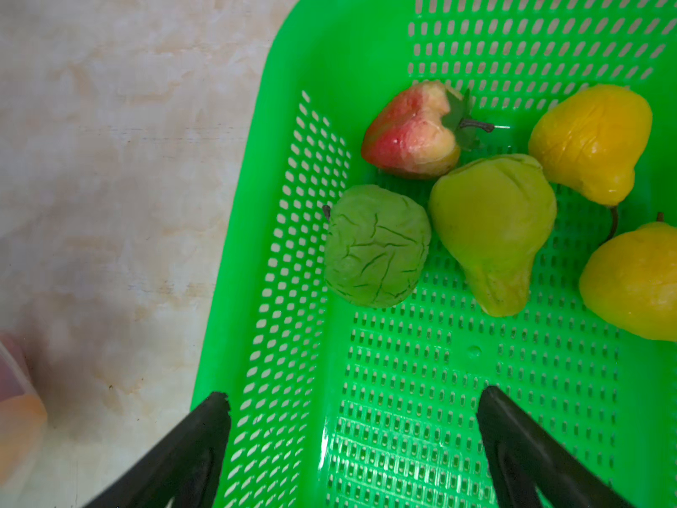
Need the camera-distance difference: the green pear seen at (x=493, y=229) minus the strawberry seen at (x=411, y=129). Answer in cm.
-2.7
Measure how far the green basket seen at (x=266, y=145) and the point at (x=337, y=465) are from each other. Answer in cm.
20.2
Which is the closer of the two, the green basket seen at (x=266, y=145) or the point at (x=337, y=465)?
green basket seen at (x=266, y=145)
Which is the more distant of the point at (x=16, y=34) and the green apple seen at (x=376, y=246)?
point at (x=16, y=34)
